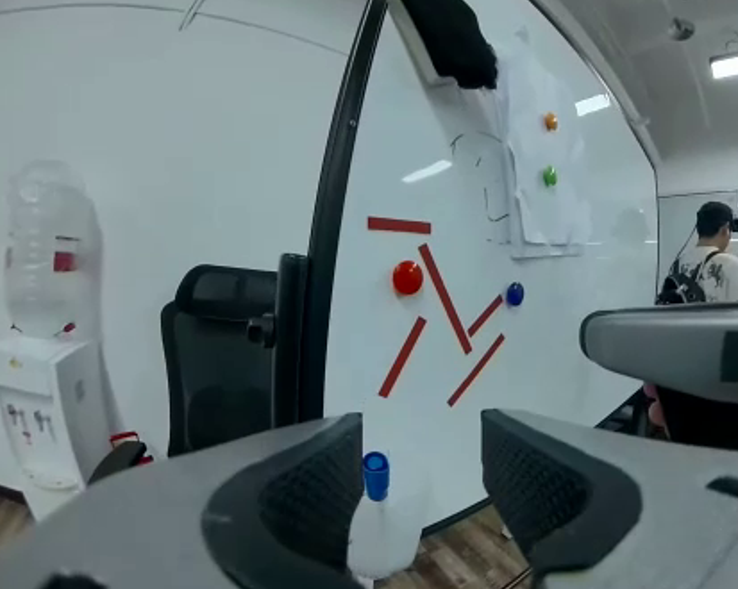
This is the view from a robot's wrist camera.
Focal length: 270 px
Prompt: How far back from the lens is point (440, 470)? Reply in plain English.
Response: It's 0.274 meters away.

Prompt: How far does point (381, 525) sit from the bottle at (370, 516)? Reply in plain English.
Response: It comes to 0.024 meters.

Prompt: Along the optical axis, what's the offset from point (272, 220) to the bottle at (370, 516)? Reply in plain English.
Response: My estimate is -0.748 meters.

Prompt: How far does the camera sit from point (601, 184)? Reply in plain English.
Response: 0.398 meters or so.

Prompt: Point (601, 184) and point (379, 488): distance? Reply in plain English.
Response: Roughly 0.631 meters in a straight line.

